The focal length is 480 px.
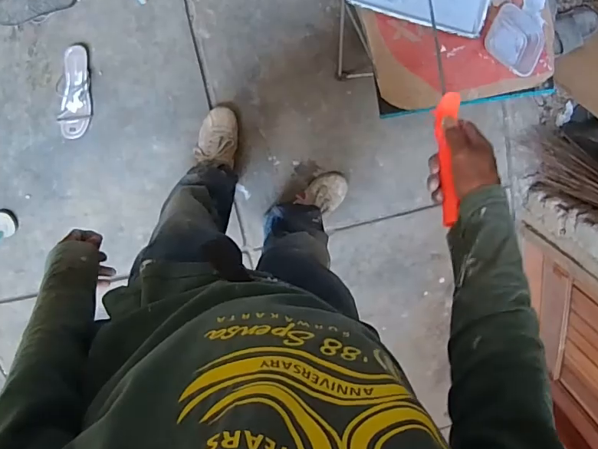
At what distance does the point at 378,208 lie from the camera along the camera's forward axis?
1.350 metres

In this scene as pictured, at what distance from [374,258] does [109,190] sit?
31.07 inches

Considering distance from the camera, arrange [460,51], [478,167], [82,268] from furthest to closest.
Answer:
[460,51]
[82,268]
[478,167]

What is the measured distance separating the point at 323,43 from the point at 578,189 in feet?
2.651

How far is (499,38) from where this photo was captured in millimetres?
791

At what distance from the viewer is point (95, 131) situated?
1.172m

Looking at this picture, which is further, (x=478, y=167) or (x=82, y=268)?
(x=82, y=268)

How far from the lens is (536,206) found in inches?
51.32

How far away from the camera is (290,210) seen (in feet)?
3.919

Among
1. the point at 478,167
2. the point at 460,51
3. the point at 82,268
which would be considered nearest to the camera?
the point at 478,167

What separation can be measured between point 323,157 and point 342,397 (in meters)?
0.996

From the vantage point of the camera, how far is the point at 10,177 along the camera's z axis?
3.780ft

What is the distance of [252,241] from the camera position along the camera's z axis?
132.5 centimetres

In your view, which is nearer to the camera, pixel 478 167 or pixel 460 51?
pixel 478 167

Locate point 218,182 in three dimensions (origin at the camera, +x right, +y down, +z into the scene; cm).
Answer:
(-18.6, -9.8, 109.1)

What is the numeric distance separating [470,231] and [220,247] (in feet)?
0.910

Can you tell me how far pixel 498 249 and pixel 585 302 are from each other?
108.5 centimetres

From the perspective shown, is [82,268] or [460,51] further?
[460,51]

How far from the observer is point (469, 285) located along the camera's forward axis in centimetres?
45.1

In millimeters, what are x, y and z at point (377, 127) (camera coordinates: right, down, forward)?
(219, -264, 1274)

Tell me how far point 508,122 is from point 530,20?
1.849ft

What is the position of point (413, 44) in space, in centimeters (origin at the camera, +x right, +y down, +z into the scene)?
(21.0, -32.2, 79.5)

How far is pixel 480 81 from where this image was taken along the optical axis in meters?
0.836
